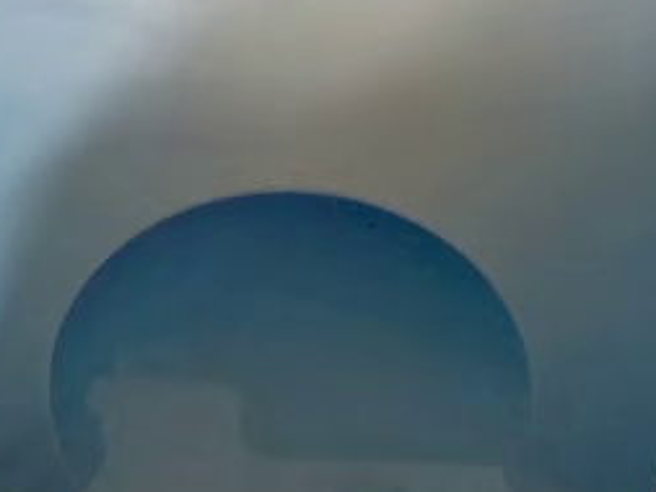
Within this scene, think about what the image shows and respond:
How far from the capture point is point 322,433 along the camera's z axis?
0.078m

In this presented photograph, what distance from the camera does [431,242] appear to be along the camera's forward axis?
71 millimetres

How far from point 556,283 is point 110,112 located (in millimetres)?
39

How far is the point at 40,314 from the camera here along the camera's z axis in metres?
0.073

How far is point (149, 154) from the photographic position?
68 millimetres

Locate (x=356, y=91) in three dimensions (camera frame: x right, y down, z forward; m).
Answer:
(0.002, -0.012, 0.066)

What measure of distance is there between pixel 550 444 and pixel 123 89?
1.94 inches

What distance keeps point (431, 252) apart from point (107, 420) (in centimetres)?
3.4

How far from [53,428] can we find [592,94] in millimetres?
55

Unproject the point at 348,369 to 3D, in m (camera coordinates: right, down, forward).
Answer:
(0.002, 0.011, 0.075)

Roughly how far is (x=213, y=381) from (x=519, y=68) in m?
0.037

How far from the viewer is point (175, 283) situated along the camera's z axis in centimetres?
7.2

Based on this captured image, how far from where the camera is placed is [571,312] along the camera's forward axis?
0.073 metres

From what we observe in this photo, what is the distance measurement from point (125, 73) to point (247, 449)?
0.117ft

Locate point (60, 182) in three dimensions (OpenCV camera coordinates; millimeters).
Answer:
(-22, -5, 69)

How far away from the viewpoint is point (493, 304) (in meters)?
0.073

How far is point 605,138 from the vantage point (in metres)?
0.067

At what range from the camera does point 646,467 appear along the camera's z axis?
7.9 centimetres
